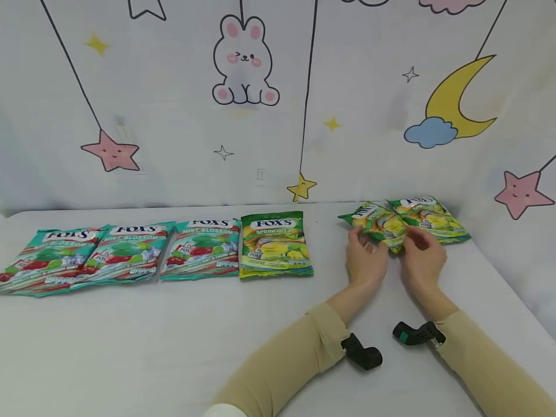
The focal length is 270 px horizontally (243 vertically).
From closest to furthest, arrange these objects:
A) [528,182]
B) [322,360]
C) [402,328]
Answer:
[322,360]
[402,328]
[528,182]

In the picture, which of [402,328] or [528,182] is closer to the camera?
[402,328]

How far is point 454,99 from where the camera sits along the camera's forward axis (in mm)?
480

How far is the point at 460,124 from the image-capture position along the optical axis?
1.711 ft

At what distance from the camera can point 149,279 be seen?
1.584 feet

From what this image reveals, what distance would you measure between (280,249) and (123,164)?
1.200ft

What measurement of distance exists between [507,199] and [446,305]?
0.27 metres

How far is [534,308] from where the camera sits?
0.46 m

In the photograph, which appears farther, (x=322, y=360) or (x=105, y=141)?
(x=105, y=141)

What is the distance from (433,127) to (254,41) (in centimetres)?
37.6

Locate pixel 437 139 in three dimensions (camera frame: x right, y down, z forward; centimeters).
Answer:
(33.3, -15.9, 54.9)

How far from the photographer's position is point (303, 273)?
19.85 inches

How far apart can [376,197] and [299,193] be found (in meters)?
0.20

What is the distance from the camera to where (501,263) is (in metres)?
0.51

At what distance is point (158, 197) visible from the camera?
0.64 metres

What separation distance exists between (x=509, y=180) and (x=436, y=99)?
0.22m

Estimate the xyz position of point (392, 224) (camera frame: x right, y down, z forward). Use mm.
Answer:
(251, 39, 578)

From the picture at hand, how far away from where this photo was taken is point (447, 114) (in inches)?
19.89

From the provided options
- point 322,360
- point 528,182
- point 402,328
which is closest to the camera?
point 322,360

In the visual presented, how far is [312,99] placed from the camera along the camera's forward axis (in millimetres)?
487

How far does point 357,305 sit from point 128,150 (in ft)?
1.71

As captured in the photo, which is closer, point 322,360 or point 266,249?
point 322,360

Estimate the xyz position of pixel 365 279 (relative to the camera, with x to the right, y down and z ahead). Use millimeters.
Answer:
(140, 127, 428)
